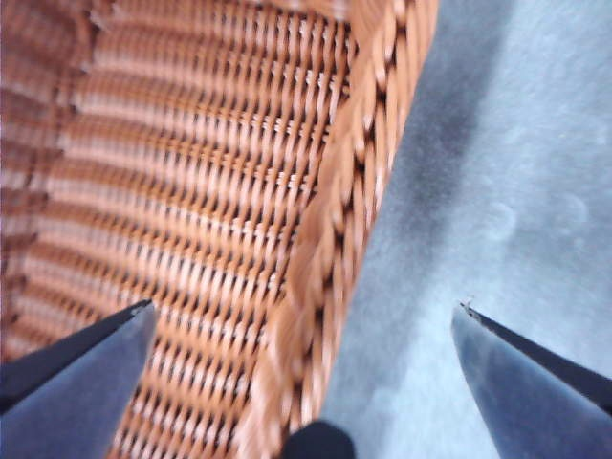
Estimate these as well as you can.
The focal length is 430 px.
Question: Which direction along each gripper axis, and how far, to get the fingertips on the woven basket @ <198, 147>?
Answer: left: 0.052m, up: 0.035m and forward: 0.082m

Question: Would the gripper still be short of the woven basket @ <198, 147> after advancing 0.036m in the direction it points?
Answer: yes

